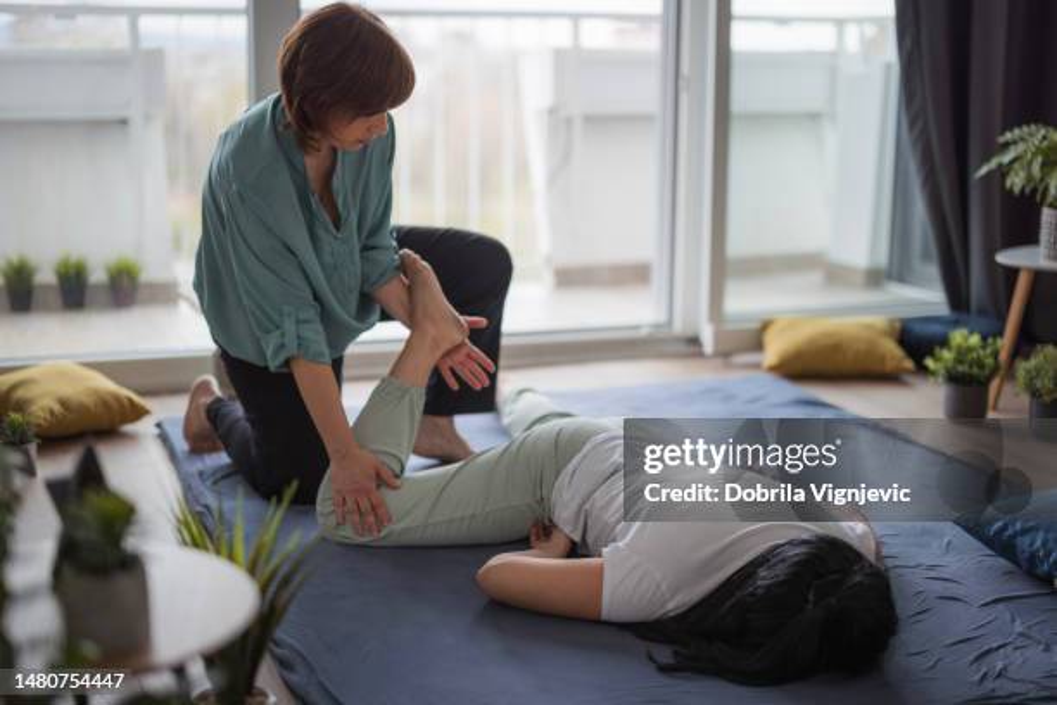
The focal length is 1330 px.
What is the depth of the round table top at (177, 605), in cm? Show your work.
Edges: (10, 605), (259, 605)
Real size ~ 22.6 cm
Size in the image = 259 - 10 = 249 px
Depth = focal length * real size / size in the image = 1330 * 22.6 / 249 = 120.7 cm
